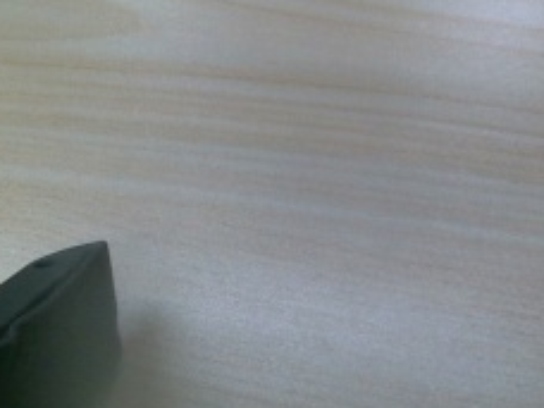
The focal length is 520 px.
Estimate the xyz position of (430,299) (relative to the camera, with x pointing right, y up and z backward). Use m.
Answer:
(0.033, -0.020, -0.104)

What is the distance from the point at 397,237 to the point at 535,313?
3.2 centimetres

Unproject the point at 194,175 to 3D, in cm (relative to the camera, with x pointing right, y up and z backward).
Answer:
(-1.7, 0.6, -12.2)

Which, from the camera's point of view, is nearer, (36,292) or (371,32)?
(36,292)

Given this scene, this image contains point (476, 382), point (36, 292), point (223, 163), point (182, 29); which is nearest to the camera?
point (36, 292)

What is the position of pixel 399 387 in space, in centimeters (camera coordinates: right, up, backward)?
(2.5, -3.6, -9.7)

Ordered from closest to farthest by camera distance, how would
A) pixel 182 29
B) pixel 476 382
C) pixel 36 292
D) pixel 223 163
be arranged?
pixel 36 292, pixel 476 382, pixel 223 163, pixel 182 29

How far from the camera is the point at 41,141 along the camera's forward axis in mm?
129

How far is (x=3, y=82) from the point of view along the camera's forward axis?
13.9 cm

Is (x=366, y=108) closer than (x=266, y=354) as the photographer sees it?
No

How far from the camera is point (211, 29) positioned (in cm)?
14.2

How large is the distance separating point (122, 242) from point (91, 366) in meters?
0.039

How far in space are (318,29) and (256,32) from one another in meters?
0.016

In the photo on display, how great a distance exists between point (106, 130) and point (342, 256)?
6.5cm

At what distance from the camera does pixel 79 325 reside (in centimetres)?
7.8

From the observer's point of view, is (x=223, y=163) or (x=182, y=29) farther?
(x=182, y=29)

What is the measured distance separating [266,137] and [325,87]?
2.1 centimetres

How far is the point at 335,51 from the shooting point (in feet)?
0.444

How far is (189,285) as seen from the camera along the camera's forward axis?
0.110m

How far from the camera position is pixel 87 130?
13.0cm

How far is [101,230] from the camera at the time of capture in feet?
0.386

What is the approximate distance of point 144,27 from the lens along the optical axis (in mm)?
144

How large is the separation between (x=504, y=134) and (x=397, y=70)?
0.031 m
